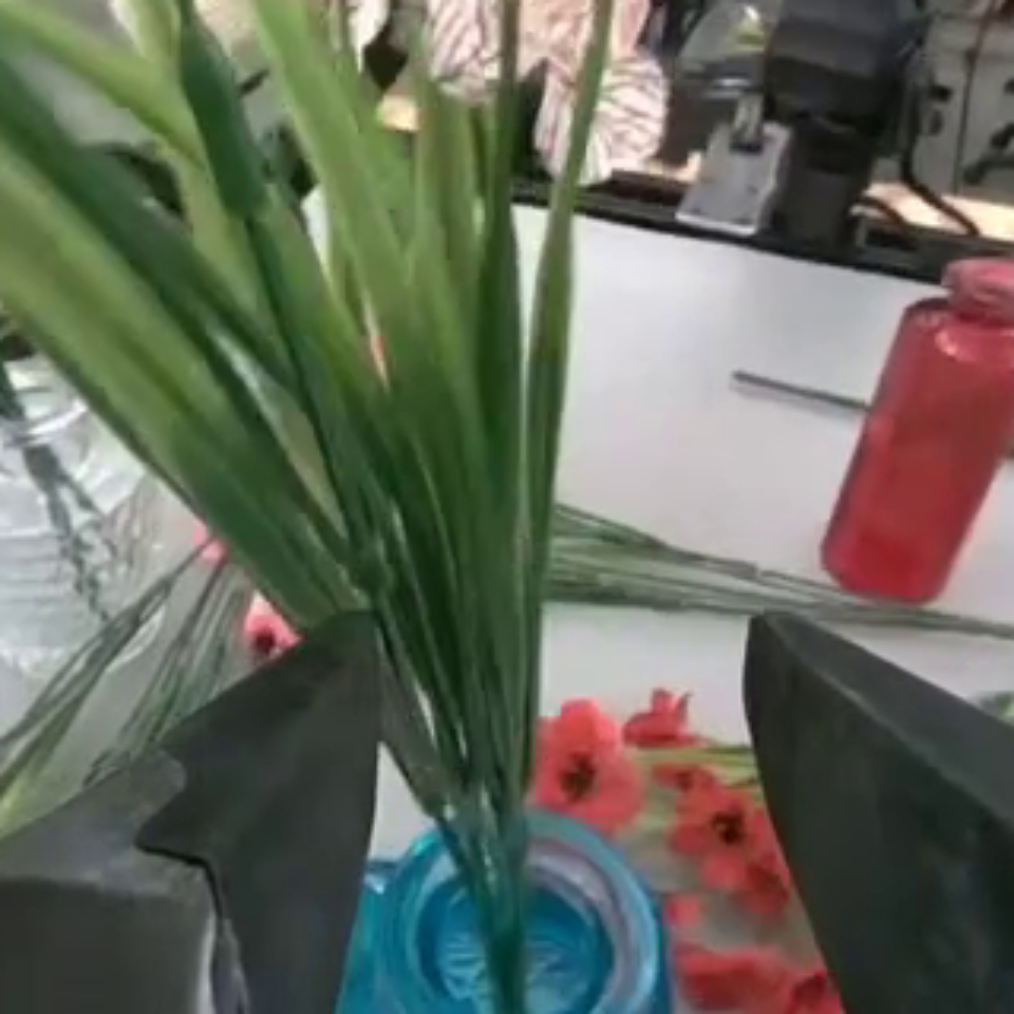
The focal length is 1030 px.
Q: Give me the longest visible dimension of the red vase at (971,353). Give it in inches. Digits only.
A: 5.3
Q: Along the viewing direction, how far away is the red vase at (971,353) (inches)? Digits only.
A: 14.0
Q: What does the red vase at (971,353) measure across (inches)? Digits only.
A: 2.0
